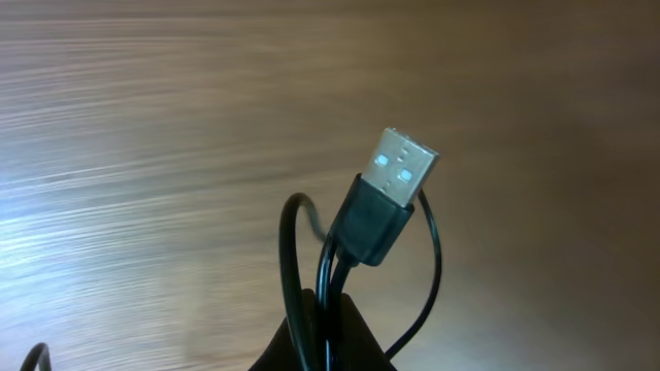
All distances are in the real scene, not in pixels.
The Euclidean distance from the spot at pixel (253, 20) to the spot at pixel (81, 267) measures 20.5 cm.
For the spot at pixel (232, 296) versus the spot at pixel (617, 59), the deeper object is the spot at pixel (617, 59).
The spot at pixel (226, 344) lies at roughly 22.6 cm from the camera.
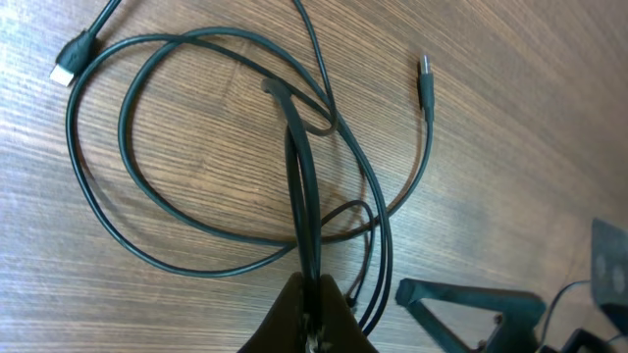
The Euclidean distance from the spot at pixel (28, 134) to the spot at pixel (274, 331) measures 16.8 cm.
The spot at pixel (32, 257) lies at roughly 16.2 cm from the camera.
